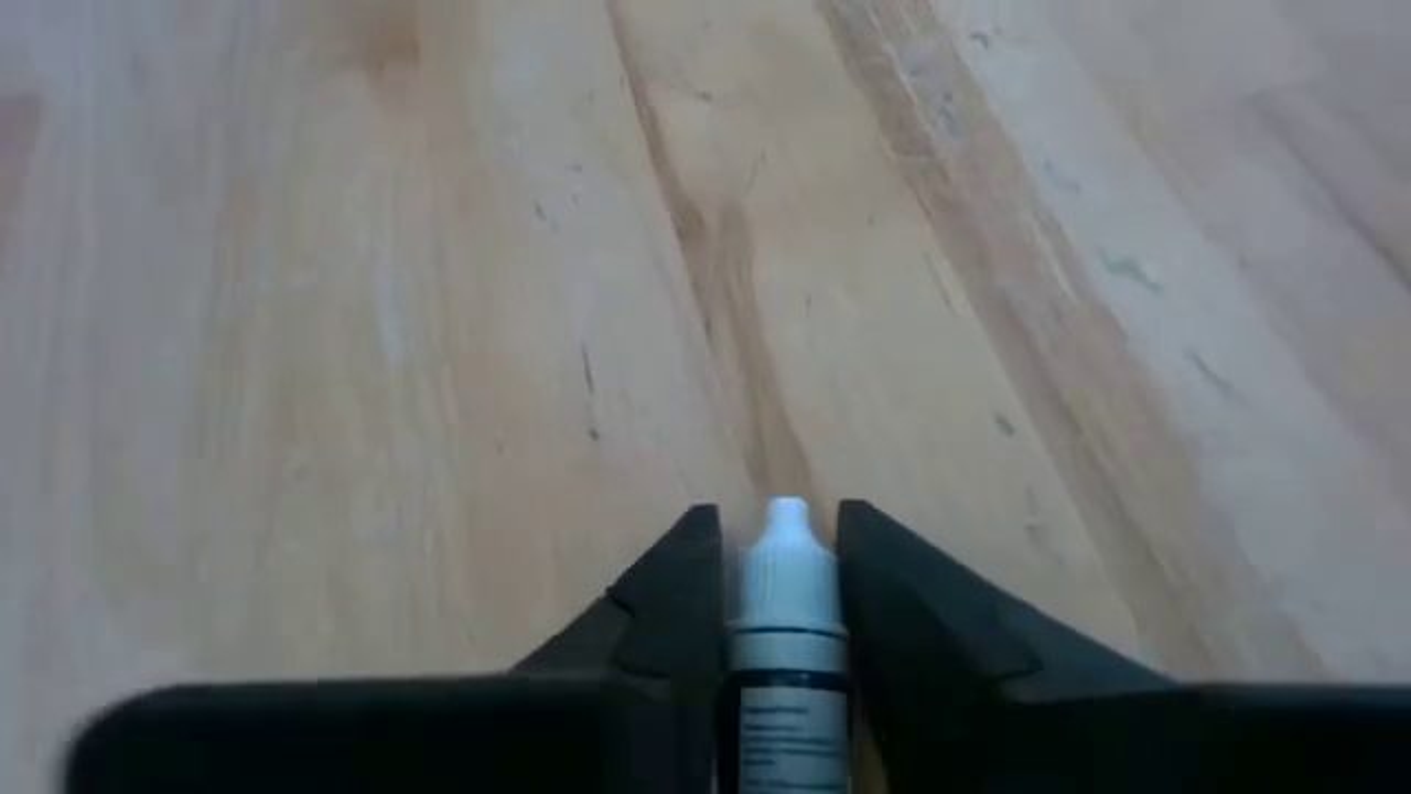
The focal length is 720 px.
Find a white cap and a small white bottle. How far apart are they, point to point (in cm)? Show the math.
White cap: pixel (790, 565), depth ≈ 8.4 cm
Small white bottle: pixel (785, 737), depth ≈ 8.0 cm
Offset across the image ≈ 1.8 cm
Depth offset = 8.4 − 8.0 = 0.4 cm
Straight-line distance = √(offset across the image² + depth offset²) = √(1.8² + 0.4²) = 1.8 cm
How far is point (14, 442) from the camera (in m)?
0.106
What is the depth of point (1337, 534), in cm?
9.0
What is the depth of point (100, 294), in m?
0.114
